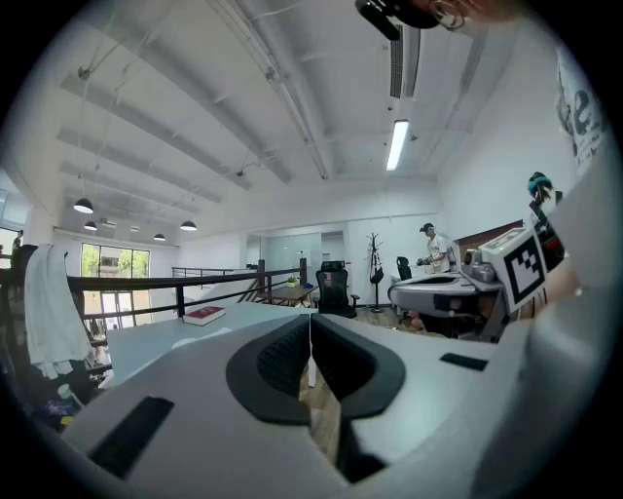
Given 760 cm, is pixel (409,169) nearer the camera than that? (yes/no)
yes
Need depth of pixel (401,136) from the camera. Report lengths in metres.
1.661
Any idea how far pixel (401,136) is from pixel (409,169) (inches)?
81.8
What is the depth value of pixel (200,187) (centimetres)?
400.1
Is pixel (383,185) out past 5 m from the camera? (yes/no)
no
